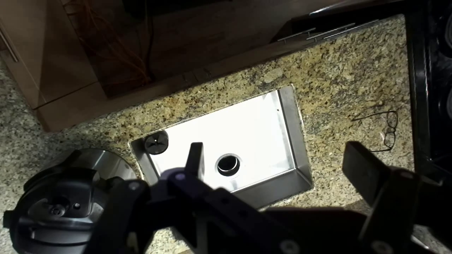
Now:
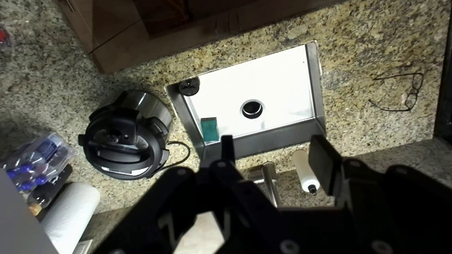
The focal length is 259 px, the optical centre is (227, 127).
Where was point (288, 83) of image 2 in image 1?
[264, 133]
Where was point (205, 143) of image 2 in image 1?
hidden
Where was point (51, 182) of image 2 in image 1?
out of view
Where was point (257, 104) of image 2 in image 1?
[233, 159]
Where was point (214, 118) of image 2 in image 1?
hidden
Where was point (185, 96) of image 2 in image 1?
[151, 155]
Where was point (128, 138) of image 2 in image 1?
[79, 207]
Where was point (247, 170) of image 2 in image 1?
hidden
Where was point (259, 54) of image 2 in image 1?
[236, 99]
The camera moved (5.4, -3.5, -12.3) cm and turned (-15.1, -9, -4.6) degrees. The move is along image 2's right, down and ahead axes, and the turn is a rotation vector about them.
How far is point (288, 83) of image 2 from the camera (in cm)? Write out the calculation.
In image 1: (264, 133)
Lens distortion: small
With the camera's turn undone = (264, 133) rotated by (15.1, 9, 4.6) degrees = (311, 67)
Disparity in x = 311 - 288 = 23 px
Pixels from centre = 311 - 227 = 84 px
Depth = (focal length * move right - pixels from centre * move ahead) / disparity = (259 * 5.4 - 84 * (-12.3)) / 23 = (1398.6 - (-1033.2)) / 23 = 2431.8 / 23 = 105.7 cm
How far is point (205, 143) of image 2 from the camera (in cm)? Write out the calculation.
In image 1: hidden, so can't triangulate
Estimated depth ≈ 118.9 cm
